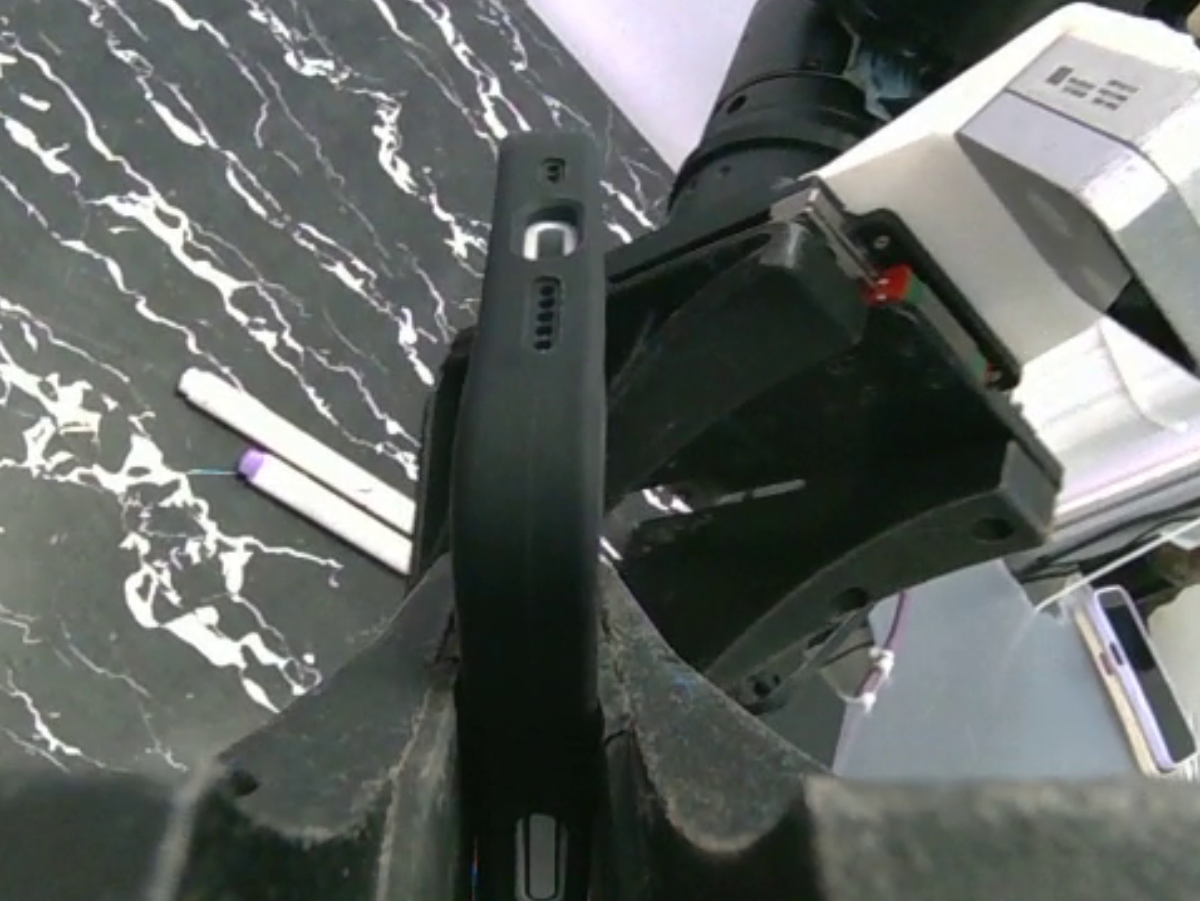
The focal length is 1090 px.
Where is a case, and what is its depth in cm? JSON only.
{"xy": [530, 410], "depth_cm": 9.4}
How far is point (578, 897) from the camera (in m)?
0.10
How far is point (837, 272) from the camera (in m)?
0.18
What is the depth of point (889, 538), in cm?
21.2
